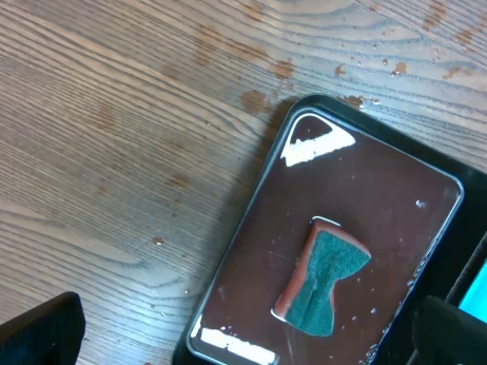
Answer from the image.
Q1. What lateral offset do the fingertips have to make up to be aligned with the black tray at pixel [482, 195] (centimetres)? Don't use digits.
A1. right by twenty centimetres

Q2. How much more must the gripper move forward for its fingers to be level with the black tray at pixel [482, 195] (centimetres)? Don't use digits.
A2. eighteen centimetres

